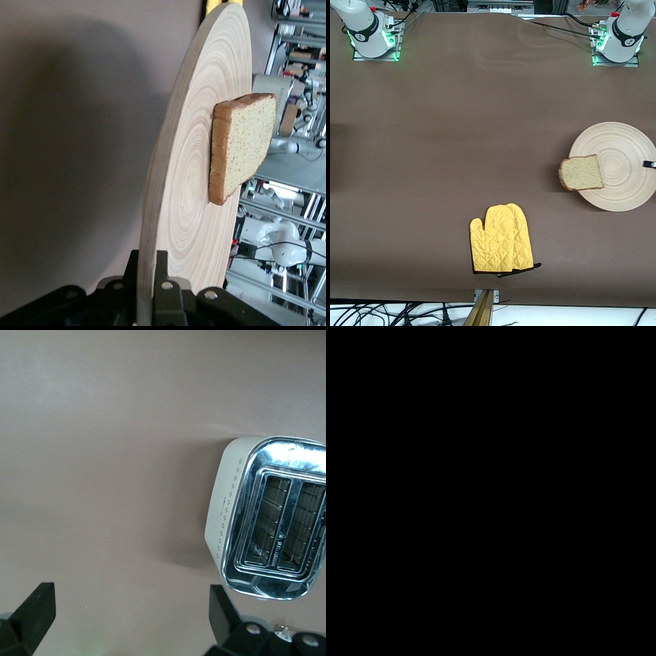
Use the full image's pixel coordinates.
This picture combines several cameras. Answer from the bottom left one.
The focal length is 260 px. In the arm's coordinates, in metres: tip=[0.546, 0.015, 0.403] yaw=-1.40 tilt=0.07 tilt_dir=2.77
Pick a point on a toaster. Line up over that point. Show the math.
Toaster: pixel (279, 517)
Where the gripper would land: (152, 488)
Offset right in the picture ≈ 0.196 m
Offset up in the picture ≈ -0.019 m
Picture right, in the arm's axes = (cos(yaw), sin(yaw)) = (cos(-1.40), sin(-1.40)) = (0.170, -0.985)
Picture up, in the arm's axes = (-sin(yaw), cos(yaw)) = (0.985, 0.170)
Move = offset right · picture right + offset up · picture up = 0.196 · (0.170, -0.985) + (-0.019) · (0.985, 0.170) = (0.015, -0.196) m
Target = tip + move = (0.546, 0.015) + (0.015, -0.196) = (0.561, -0.181) m
Distance to move = √(0.015² + (-0.196)²) = 0.197 m
Already lined up (within 0.02 m)? 0.197 ≥ 0.02, so no
